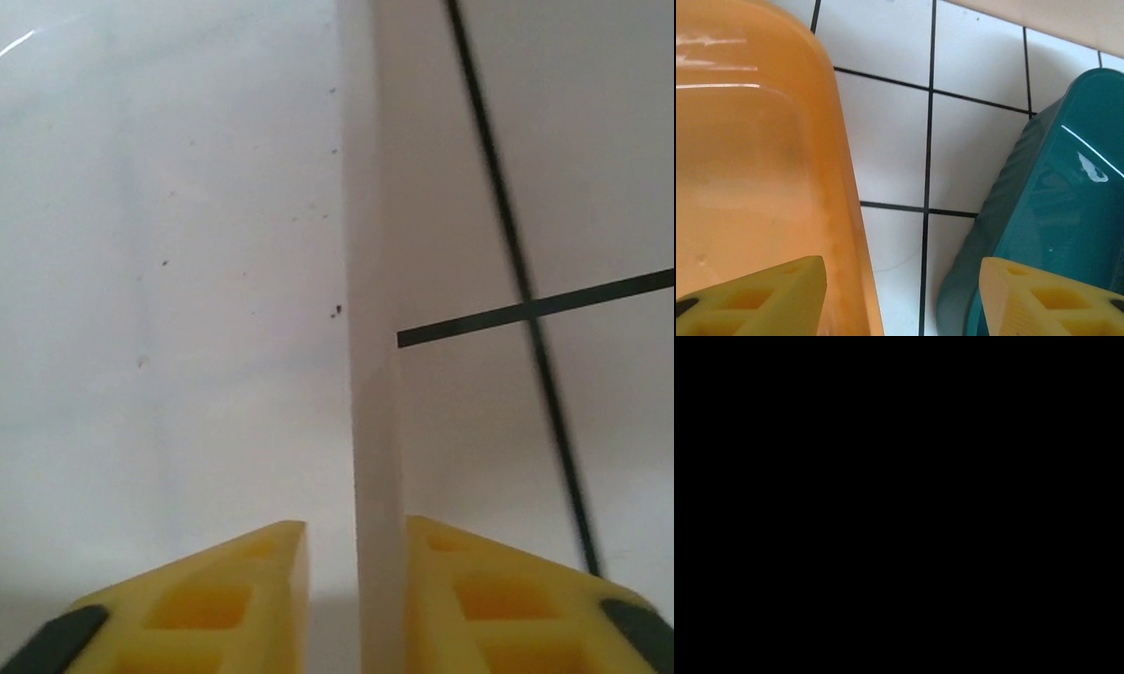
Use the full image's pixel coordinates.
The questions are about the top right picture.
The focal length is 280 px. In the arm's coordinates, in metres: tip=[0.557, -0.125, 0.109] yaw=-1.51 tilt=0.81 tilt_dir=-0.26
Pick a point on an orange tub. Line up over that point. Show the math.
Orange tub: pixel (747, 155)
Where the gripper would land: (875, 265)
Error right in the image: about -0.072 m
Error up in the image: about 0.065 m
Image right, in the arm's axes = (cos(yaw), sin(yaw)) = (cos(-1.51), sin(-1.51)) = (0.061, -0.998)
Image up, in the arm's axes = (-sin(yaw), cos(yaw)) = (0.998, 0.061)
Move = error right * image right + error up * image up = -0.072 * (0.061, -0.998) + 0.065 * (0.998, 0.061) = (0.060, 0.076) m
New position = tip + move = (0.557, -0.125) + (0.060, 0.076) = (0.617, -0.049) m
Distance to move = sqrt(0.060^2 + 0.076^2) = 0.097 m
Already lined up (within 0.02 m)? 0.097 >= 0.02, so no
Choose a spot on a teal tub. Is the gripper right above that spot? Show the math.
Teal tub: pixel (1054, 211)
Where the gripper would land: (875, 265)
Error right in the image: about 0.167 m
Error up in the image: about 0.039 m
Image right, in the arm's axes = (cos(yaw), sin(yaw)) = (cos(-1.51), sin(-1.51)) = (0.061, -0.998)
Image up, in the arm's axes = (-sin(yaw), cos(yaw)) = (0.998, 0.061)
Move = error right * image right + error up * image up = 0.167 * (0.061, -0.998) + 0.039 * (0.998, 0.061) = (0.049, -0.164) m
New position = tip + move = (0.557, -0.125) + (0.049, -0.164) = (0.606, -0.289) m
Distance to move = sqrt(0.049^2 + (-0.164)^2) = 0.171 m
Lined up (within 0.02 m)? 0.171 >= 0.02, so no
